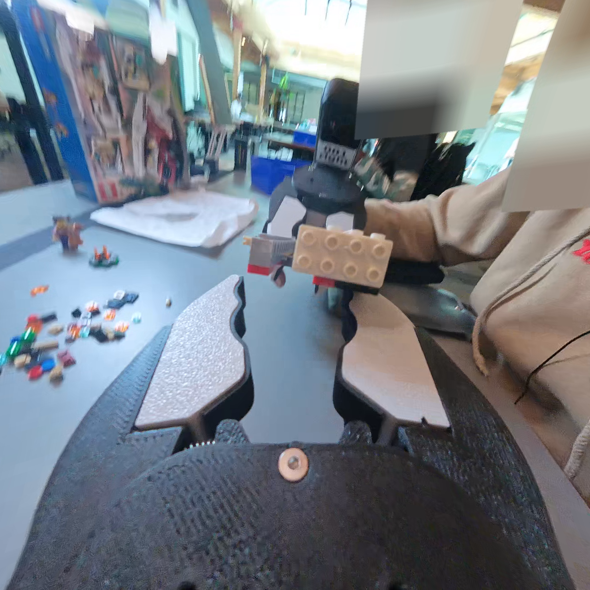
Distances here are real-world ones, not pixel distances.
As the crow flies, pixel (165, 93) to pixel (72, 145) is 20.4 cm.
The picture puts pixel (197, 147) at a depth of 396.1 cm.
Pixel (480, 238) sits 35.8 cm from the camera.
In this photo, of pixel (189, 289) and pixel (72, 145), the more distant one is pixel (72, 145).
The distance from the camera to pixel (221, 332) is 8.8 cm.
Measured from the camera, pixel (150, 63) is 45.2 cm away.
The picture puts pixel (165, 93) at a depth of 49.5 cm.
